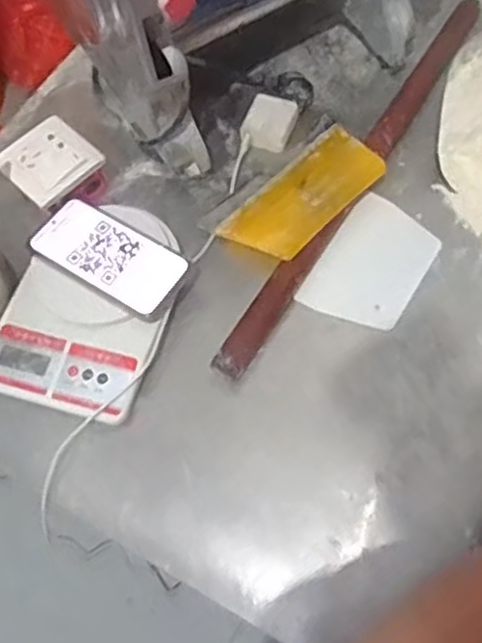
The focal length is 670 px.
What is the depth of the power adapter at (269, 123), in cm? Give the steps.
Opposite edges: (279, 97), (258, 150)
Physical span ≈ 6.4 cm
Span in pixels = sqrt((279 - 258)^2 + (150 - 97)^2) = 57 px
Depth = focal length * physical span / span in pixels = 670 * 6.4 / 57 = 75.2 cm
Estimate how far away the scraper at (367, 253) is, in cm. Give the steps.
Opposite edges: (394, 203), (320, 314)
Physical span ≈ 13.8 cm
Span in pixels = sqrt((394 - 320)^2 + (314 - 203)^2) = 133 px
Depth = focal length * physical span / span in pixels = 670 * 13.8 / 133 = 69.5 cm
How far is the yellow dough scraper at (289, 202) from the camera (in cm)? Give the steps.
Opposite edges: (245, 248), (364, 142)
Physical span ≈ 16.7 cm
Span in pixels = sqrt((364 - 245)^2 + (248 - 142)^2) = 159 px
Depth = focal length * physical span / span in pixels = 670 * 16.7 / 159 = 70.4 cm
